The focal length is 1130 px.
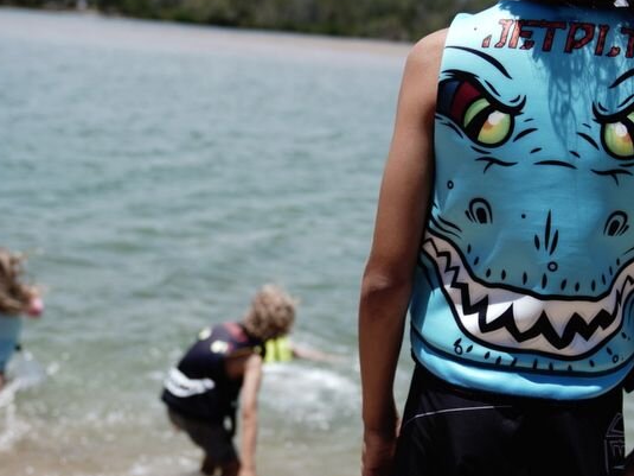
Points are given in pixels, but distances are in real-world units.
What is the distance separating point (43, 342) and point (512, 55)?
770 centimetres

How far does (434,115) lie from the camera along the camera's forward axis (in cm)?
216

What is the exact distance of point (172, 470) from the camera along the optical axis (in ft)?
22.5

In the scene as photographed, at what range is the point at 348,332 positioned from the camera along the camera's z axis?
407 inches

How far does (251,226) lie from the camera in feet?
49.2

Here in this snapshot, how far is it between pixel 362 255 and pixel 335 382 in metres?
4.90

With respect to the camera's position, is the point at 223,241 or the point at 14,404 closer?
the point at 14,404

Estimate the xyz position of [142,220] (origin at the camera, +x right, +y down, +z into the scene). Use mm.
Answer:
(-2199, -217, 14594)

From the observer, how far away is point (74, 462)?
6903 millimetres

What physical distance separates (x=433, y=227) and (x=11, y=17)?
260 ft

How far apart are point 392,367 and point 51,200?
13.7m

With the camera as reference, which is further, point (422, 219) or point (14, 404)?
point (14, 404)

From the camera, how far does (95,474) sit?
6732 mm

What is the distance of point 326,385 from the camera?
8770 millimetres

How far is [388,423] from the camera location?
2.33 meters

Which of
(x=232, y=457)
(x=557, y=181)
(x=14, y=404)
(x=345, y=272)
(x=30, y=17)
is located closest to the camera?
(x=557, y=181)

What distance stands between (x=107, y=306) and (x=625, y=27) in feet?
28.8

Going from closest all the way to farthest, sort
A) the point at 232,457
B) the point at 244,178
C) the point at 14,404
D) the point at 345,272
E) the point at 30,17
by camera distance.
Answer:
the point at 232,457 < the point at 14,404 < the point at 345,272 < the point at 244,178 < the point at 30,17

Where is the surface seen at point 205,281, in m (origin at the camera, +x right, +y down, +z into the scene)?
(-1.15, 0.46, 11.82)

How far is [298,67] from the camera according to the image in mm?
51420

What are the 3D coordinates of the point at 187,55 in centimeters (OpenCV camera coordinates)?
(-580, -823, 5238)

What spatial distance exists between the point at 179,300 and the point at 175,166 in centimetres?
859

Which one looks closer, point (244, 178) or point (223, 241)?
point (223, 241)
